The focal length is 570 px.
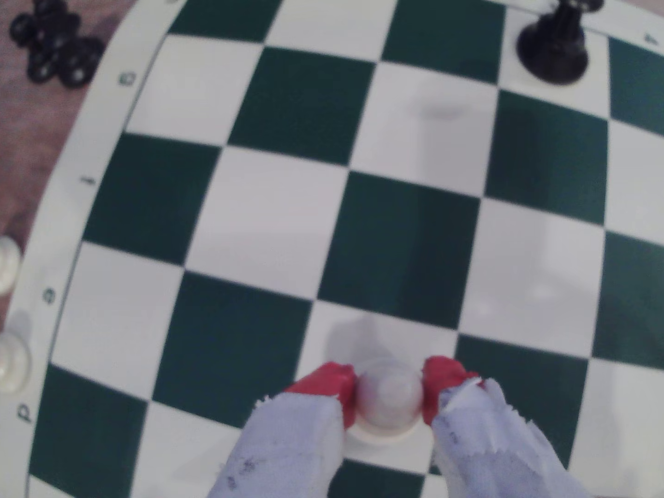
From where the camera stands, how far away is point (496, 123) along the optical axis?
0.504ft

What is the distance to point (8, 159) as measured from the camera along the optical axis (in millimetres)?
165

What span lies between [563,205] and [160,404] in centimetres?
12.0

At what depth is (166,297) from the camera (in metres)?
0.145

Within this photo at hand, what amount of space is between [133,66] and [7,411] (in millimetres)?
119

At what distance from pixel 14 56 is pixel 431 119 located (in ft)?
0.549

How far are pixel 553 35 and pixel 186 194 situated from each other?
0.379 feet

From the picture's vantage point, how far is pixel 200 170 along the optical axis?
15.5 cm

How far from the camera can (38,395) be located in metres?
0.139

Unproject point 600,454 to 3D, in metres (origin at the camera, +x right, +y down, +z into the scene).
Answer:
(0.068, 0.053, 0.124)

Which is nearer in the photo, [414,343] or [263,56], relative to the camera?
[414,343]

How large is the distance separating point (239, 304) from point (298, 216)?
28 mm

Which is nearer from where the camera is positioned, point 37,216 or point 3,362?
point 3,362

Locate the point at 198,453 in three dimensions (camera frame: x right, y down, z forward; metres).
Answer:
(-0.034, 0.051, 0.132)

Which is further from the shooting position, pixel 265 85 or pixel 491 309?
pixel 265 85

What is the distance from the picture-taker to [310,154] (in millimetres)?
154

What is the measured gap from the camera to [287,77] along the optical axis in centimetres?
16.3

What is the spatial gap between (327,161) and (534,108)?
6.3 centimetres

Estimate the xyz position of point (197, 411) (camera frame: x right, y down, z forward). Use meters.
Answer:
(-0.035, 0.041, 0.136)

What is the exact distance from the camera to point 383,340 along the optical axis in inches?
5.43

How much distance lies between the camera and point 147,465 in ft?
0.432
